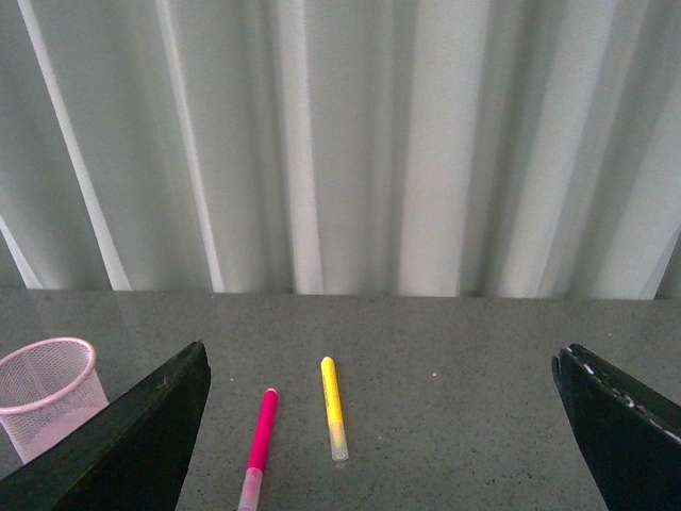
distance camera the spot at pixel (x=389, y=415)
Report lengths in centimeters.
Roughly 44.7 cm.
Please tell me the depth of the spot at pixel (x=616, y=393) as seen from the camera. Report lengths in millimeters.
Roughly 79 mm.
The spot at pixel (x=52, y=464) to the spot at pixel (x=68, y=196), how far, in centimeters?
Roughly 70.0 cm.
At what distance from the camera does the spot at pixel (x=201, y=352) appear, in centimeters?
It's 9.6 cm away.
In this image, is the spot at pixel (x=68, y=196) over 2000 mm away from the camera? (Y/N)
N.
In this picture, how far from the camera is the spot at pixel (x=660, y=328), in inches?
Approximately 22.5 in.
